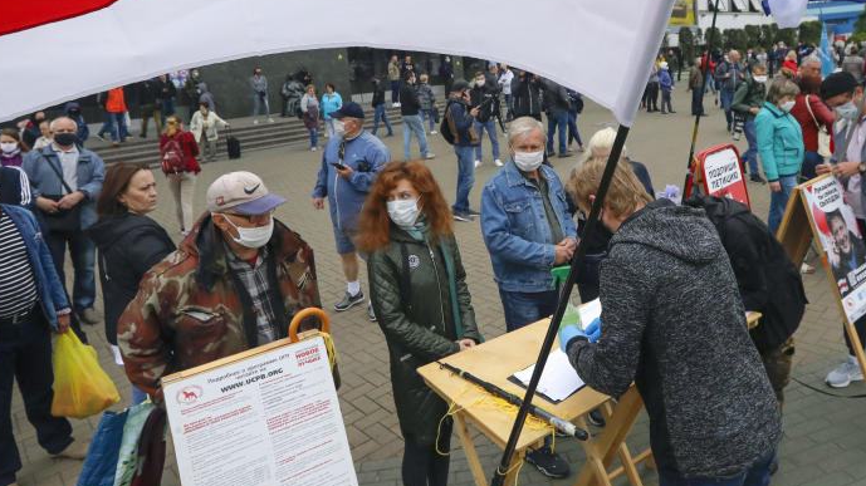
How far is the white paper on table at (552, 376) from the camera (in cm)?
271.5
